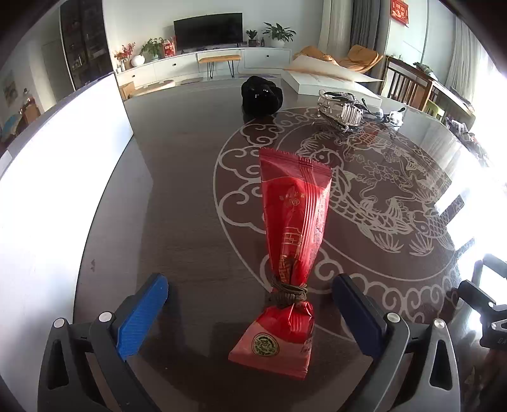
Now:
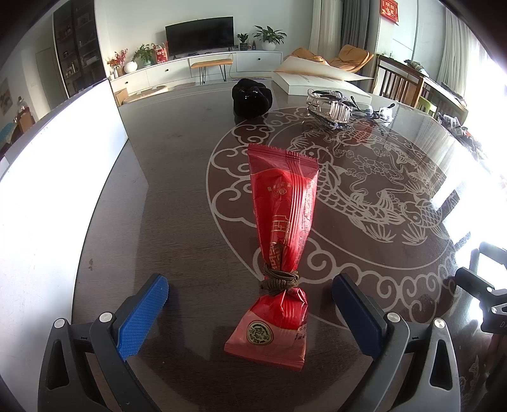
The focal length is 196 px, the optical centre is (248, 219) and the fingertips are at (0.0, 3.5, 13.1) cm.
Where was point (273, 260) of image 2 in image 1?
[283, 274]
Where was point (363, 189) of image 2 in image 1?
[373, 196]
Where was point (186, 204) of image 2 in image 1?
[191, 207]
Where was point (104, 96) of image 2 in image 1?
[109, 91]
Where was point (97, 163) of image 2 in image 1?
[101, 160]
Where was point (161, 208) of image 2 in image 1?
[165, 209]
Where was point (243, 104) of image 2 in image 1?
[252, 102]
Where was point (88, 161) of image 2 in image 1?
[91, 158]
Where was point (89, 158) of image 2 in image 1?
[92, 154]
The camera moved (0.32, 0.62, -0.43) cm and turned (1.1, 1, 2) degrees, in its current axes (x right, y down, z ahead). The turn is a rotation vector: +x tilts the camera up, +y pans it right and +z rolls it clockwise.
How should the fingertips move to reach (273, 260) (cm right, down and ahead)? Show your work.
Match in image 1: (283, 274)
Lens distortion: small
Corrected for the turn = (283, 274) rotated by (-1.1, -1, -2) degrees = (282, 277)
Parallax in y = 277 − 260 = 17 px
Pixels from centre = 277 − 219 = 58 px
Depth = (focal length × move down − pixels from centre × move ahead) ÷ parallax = (196 × 0.62 − 58 × (-0.43)) ÷ 17 = (121.52 − (-24.94)) ÷ 17 = 146.46 ÷ 17 = 8.6 cm
Right of the camera = (x − centre x) × depth ÷ focal length = (273 − 248) × 8.6 ÷ 196 = 1.1 cm
Down from the camera = (y − centre y) × depth ÷ focal length = (260 − 219) × 8.6 ÷ 196 = 1.8 cm
Offset = (right, down, depth) − fingertips = (1.1, 1.8, 8.6) − (0.0, 3.5, 13.1) = (1.1, -1.7, -4.5) cm
Would the fingertips close on that exact spot? no
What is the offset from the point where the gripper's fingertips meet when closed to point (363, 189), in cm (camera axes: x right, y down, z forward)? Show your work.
Match in image 1: (373, 196)
Lens distortion: too large to triangulate
Depth ≈ 16.0 cm
Right of the camera ≈ 10.9 cm
Down from the camera ≈ -2.8 cm
Offset = (right, down, depth) − fingertips = (10.9, -2.8, 16.0) − (0.0, 3.5, 13.1) = (10.9, -6.3, 2.9) cm
Would the fingertips close on that exact spot? no
